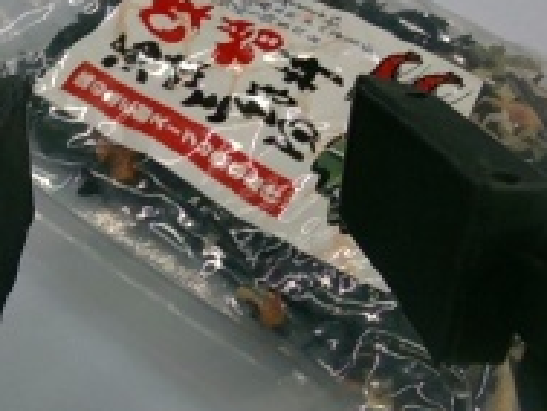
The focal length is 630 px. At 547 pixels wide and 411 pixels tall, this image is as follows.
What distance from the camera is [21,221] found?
9.5 centimetres

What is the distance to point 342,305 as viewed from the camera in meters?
0.171

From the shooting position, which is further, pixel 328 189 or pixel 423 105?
pixel 328 189

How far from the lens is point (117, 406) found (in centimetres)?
16.4

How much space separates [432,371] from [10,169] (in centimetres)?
12.3

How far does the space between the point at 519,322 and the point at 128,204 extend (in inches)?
4.44

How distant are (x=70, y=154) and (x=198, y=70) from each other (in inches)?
2.04

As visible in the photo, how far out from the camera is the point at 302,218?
18.3 cm

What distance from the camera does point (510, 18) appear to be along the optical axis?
292 millimetres

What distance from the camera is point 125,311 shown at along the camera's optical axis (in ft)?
0.579

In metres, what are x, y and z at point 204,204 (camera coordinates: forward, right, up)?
(0.179, -0.020, 0.000)

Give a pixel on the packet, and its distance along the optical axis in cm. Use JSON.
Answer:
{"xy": [259, 166], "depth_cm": 18.8}

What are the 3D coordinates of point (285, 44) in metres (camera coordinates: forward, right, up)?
(0.219, 0.003, 0.056)

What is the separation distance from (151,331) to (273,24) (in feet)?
0.380

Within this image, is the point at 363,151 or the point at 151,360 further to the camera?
the point at 151,360

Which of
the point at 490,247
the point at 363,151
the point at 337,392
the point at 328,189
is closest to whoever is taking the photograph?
the point at 490,247

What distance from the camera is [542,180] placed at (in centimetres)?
8.4

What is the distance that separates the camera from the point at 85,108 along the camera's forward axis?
7.28 inches
